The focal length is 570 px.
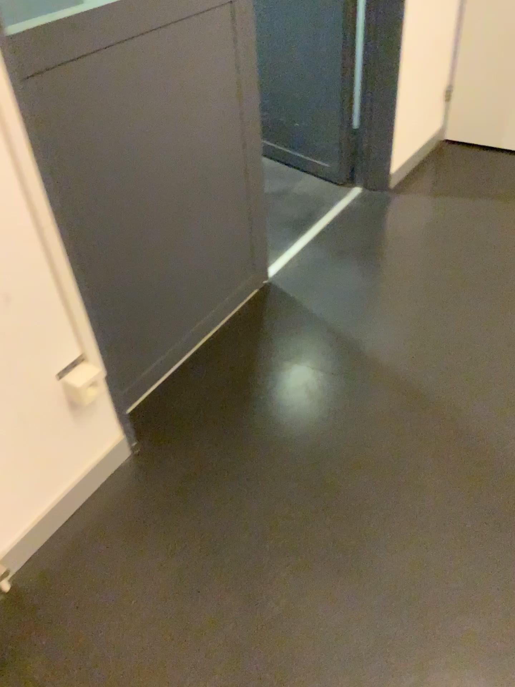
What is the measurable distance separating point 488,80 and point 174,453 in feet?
8.02

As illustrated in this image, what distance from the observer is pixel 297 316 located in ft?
6.70

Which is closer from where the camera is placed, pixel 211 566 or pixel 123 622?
pixel 123 622

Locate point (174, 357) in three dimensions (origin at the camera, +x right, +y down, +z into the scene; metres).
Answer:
(-0.27, 0.07, 1.89)

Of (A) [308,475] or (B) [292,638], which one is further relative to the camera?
(A) [308,475]

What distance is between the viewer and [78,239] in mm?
1308

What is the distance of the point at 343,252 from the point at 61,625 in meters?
1.66

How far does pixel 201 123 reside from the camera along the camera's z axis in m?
1.65

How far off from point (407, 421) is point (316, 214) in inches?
48.6

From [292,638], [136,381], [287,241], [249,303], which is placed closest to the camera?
[292,638]

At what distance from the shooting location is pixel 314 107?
8.81 ft

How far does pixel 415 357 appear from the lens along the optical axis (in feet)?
6.08

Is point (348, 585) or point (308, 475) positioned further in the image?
point (308, 475)

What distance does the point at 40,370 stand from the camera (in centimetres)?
125

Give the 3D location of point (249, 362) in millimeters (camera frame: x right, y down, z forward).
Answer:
(-22, 85, 1883)

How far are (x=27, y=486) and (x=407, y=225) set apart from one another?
1.84 meters

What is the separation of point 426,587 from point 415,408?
0.54 meters

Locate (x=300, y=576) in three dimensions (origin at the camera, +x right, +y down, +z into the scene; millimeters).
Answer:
(101, 554, 1323)

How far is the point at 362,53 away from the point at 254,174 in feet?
3.07

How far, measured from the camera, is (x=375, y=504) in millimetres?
1455

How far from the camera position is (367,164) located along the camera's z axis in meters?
2.65

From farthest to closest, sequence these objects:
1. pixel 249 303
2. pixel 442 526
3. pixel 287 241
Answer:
pixel 287 241, pixel 249 303, pixel 442 526

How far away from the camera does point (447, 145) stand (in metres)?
3.13
